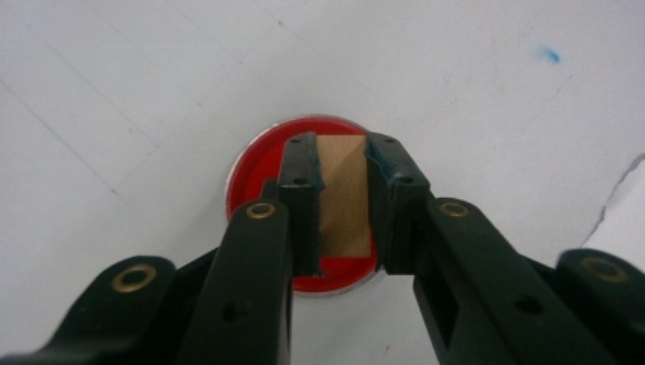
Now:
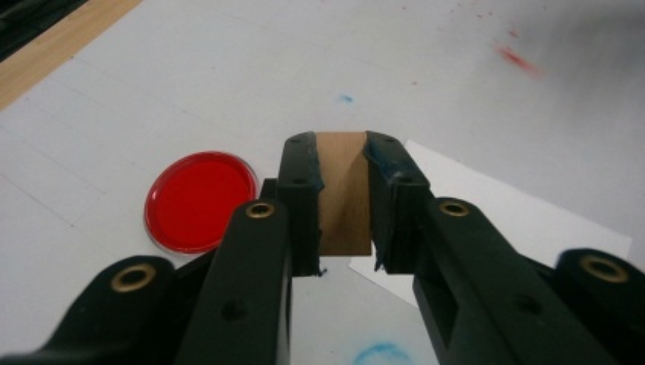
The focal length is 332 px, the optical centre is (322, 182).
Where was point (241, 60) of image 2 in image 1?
out of view
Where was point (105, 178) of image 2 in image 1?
[159, 121]
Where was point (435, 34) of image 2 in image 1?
out of view
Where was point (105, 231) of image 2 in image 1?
[162, 211]
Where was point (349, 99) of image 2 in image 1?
[555, 57]
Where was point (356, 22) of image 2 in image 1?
out of view
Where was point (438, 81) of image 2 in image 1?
out of view
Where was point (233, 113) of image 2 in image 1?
[361, 43]
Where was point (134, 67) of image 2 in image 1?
out of view
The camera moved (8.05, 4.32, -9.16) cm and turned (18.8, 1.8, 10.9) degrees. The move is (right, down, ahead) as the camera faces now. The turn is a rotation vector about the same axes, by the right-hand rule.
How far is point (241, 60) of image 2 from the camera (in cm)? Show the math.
Match in image 1: out of view, so can't triangulate
Depth by eye ≈ 30.6 cm
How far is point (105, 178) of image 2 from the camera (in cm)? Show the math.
Match in image 1: (159, 121)
Lens distortion: small
Without the rotation = (159, 121) rotated by (-18.8, -1.8, -10.9) degrees = (146, 264)
Parallax in y = 264 − 178 = 86 px
Pixels from centre = 264 − 182 = 82 px
Depth = (focal length × move down − pixels from centre × move ahead) / parallax = (332 × 4.32 − 82 × (-9.16)) / 86 = (1434.24 − (-751.12)) / 86 = 2185.36 / 86 = 25.4 cm
